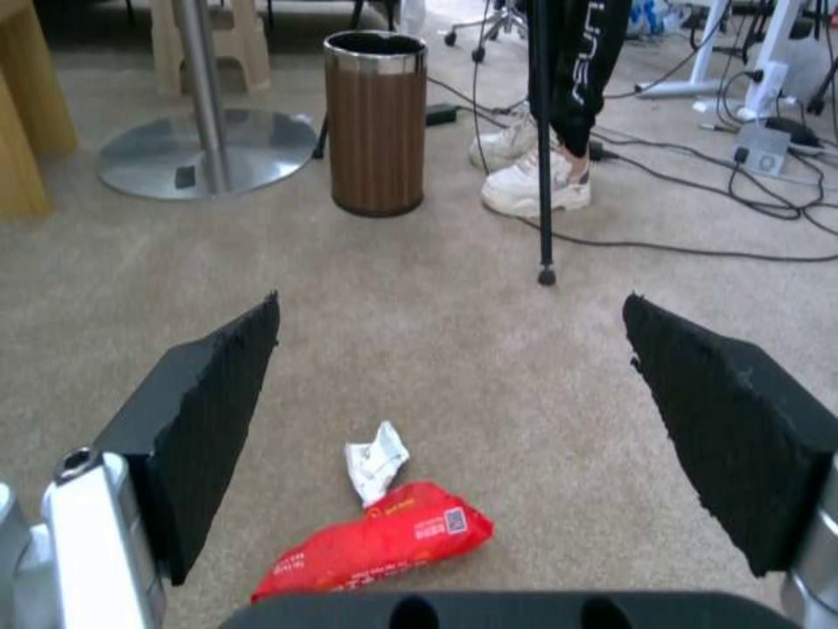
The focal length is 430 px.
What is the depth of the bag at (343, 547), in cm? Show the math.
Actual span: about 21.8 cm
Edges: (267, 572), (474, 506)
Apparent span = sqrt((474 - 267)^2 + (572 - 506)^2) = 217 px
Distance from the camera = focal length * actual span / apparent span = 430 * 21.8 / 217 = 43.2 cm
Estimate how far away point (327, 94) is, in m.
0.918
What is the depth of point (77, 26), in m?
2.288
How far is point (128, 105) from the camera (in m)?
1.456
